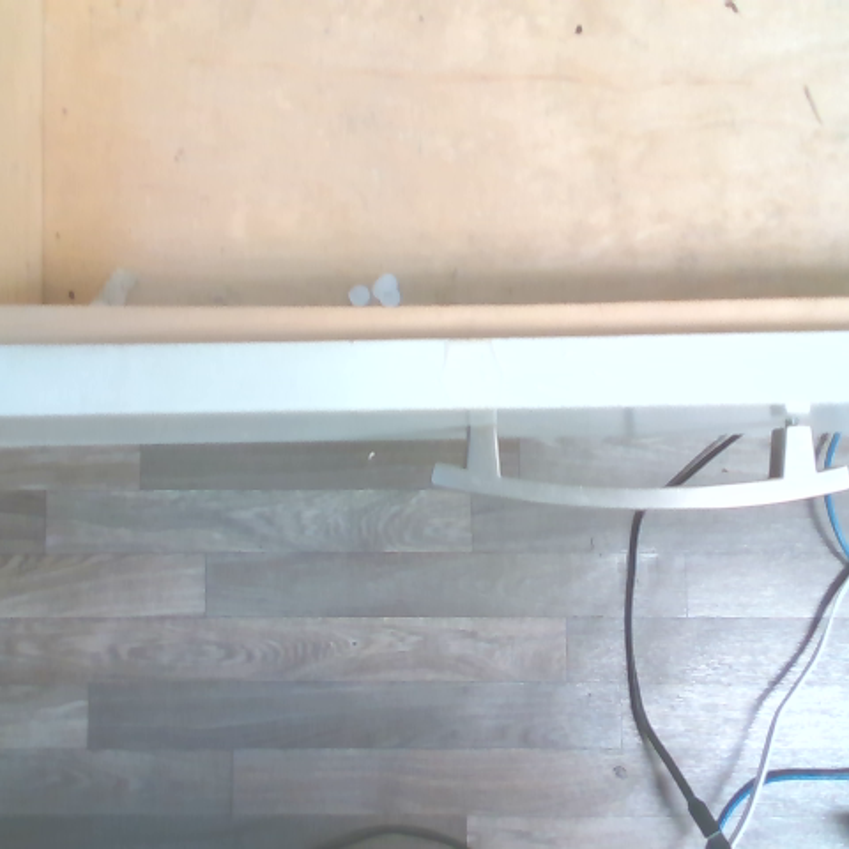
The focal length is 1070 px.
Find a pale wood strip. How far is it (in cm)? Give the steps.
Location: (32, 650)
Edges: (279, 619), (279, 680)
Apparent span = 680 - 619 = 61 px
Physical span ≈ 6.2 cm
Distance = focal length × physical span / apparent span = 1070 × 6.2 / 61 = 108.8 cm
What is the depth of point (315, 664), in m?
1.114
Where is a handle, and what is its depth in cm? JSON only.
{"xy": [795, 478], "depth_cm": 35.2}
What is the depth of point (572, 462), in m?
1.118
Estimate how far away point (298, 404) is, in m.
0.312
